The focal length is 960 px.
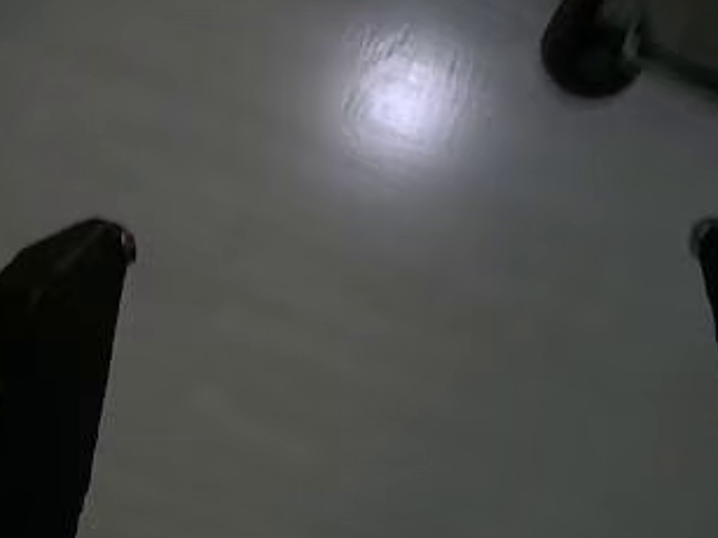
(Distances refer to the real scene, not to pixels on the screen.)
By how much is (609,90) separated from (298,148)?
0.639ft

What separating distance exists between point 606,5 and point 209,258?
296mm

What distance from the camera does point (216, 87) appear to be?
58.7cm

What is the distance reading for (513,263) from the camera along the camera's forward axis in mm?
625

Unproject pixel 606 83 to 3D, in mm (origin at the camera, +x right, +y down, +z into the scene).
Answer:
(150, -113, 570)

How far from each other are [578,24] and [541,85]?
0.144 ft

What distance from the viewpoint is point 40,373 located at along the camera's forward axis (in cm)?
8.5

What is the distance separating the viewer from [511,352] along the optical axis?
2.138ft

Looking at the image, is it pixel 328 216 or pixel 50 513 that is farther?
pixel 328 216

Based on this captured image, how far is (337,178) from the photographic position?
1.992ft

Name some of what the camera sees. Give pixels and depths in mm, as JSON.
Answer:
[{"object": "pale floor", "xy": [401, 90], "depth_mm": 583}]

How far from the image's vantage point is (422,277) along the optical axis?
0.632 metres

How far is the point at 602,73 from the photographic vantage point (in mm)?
566

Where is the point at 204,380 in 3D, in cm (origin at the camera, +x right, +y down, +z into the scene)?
(-10.5, 7.4, 66.7)

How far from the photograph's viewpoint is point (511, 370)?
657 millimetres

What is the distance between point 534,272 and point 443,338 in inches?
2.97
